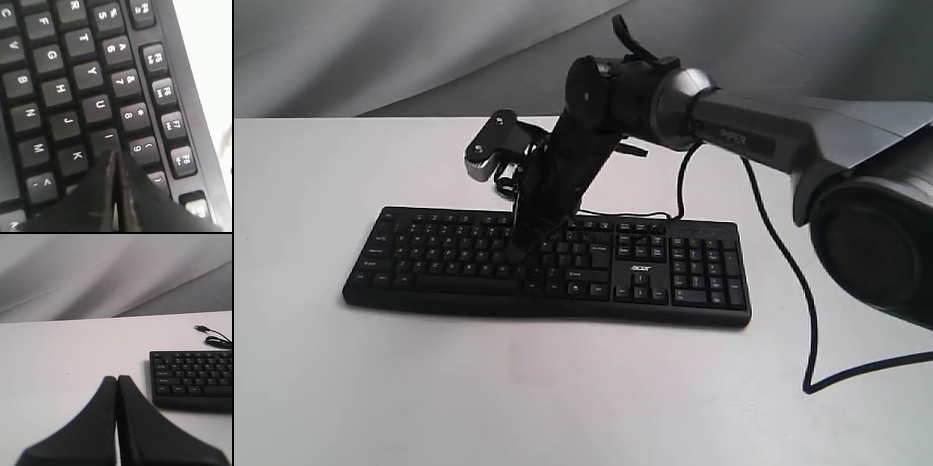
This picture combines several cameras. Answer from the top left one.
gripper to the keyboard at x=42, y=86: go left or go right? left
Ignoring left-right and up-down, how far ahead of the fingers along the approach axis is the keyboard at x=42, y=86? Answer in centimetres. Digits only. 3.2
